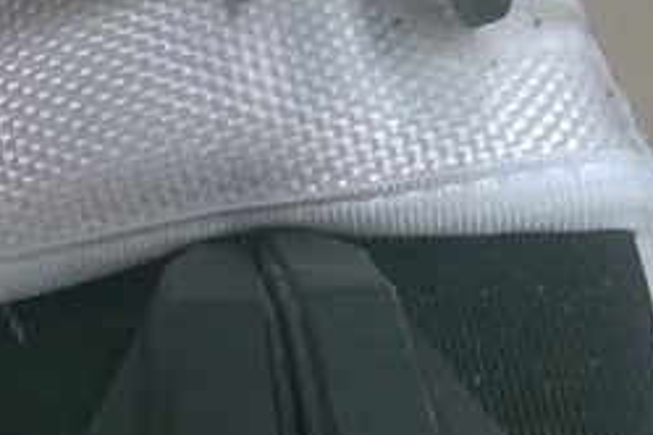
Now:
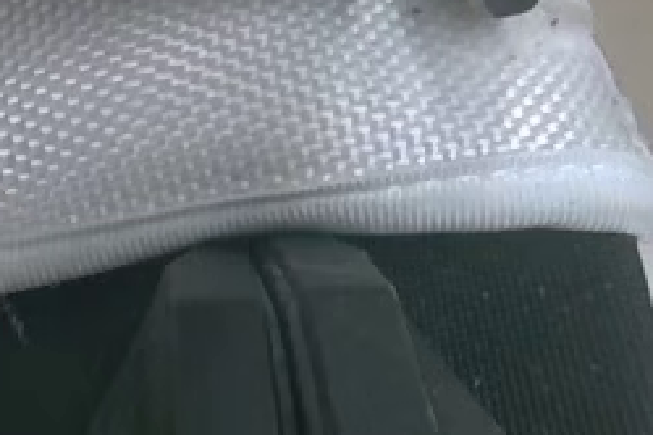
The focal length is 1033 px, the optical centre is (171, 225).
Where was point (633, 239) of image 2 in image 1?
[630, 234]
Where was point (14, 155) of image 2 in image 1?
[6, 172]
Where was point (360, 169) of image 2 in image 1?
[344, 180]
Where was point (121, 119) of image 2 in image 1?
[109, 136]
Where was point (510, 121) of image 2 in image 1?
[495, 127]
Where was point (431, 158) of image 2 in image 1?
[414, 168]
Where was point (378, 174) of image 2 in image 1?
[362, 185]
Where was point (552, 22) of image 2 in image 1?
[535, 23]
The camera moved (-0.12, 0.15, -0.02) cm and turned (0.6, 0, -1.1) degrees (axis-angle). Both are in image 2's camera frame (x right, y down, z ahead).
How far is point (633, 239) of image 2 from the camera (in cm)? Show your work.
Match in image 1: (630, 234)
Lens distortion: small
Corrected for the turn = (630, 234) rotated by (-0.6, 0, 1.1) degrees = (630, 254)
Shift in y = 254 − 239 = 15 px
Pixels from centre = 254 − 225 = 29 px
Depth = (focal length × move down − pixels from centre × move ahead) ÷ shift = (1033 × 0.15 − 29 × (-0.02)) ÷ 15 = (154.95 − (-0.58)) ÷ 15 = 155.53 ÷ 15 = 10.4 cm
